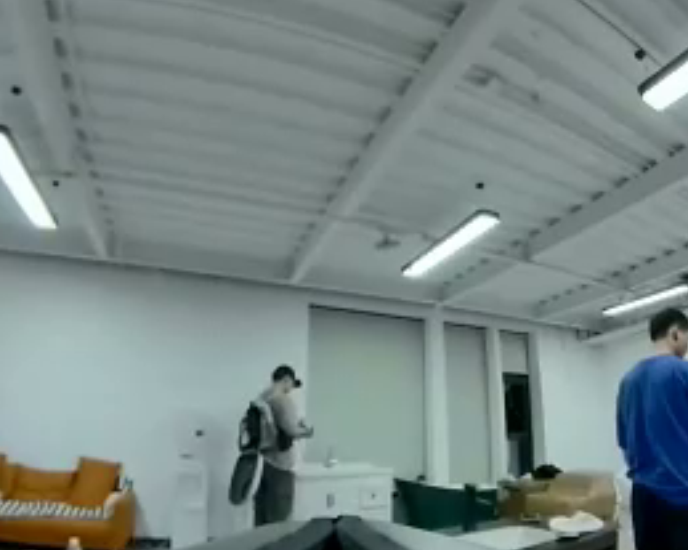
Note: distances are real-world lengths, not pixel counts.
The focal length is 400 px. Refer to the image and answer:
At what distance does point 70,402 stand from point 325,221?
2744 millimetres

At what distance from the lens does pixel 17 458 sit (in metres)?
2.674

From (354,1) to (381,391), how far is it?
145.27 inches

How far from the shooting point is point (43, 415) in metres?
2.901

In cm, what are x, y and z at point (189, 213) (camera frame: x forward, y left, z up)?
(323.3, 127.4, 52.6)

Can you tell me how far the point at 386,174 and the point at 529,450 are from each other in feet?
13.681

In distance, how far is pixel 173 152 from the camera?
2504 millimetres

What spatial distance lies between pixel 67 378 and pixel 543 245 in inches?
173.06

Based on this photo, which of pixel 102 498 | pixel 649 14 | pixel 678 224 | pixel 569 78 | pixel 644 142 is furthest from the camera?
pixel 678 224

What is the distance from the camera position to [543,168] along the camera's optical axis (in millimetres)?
2584

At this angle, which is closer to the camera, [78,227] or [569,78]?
[569,78]

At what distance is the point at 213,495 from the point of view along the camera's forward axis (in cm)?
319.0

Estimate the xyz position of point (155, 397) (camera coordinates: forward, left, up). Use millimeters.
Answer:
(3340, 1727, -1086)

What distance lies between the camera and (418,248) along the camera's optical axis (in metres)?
3.802

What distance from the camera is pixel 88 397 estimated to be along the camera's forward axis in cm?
311.7

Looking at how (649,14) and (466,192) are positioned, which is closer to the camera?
(649,14)

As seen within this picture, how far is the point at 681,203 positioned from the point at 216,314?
4.281m

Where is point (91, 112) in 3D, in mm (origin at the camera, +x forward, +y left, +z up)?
(2099, 1469, 989)

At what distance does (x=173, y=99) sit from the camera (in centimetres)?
208.4

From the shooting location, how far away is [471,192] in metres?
2.923

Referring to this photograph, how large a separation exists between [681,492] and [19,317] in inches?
186.25

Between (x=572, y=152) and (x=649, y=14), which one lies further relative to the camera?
(x=572, y=152)

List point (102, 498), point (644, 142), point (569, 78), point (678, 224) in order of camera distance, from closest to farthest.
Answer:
point (569, 78) → point (644, 142) → point (102, 498) → point (678, 224)
